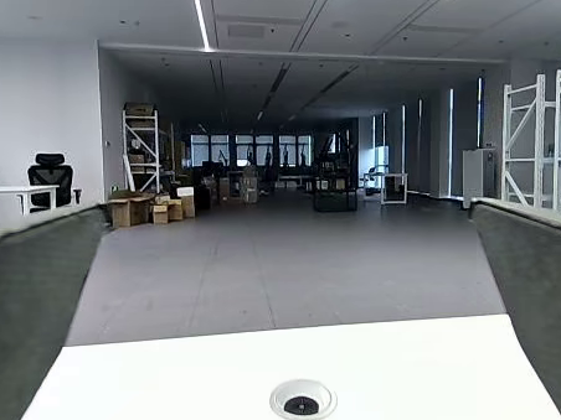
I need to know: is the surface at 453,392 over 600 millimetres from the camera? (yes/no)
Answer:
No
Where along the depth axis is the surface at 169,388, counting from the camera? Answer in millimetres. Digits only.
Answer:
394
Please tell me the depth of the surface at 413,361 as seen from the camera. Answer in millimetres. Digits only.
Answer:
424
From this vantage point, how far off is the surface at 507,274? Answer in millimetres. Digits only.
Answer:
76
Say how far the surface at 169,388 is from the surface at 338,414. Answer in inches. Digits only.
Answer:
6.8
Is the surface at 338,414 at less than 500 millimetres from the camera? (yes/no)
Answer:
Yes
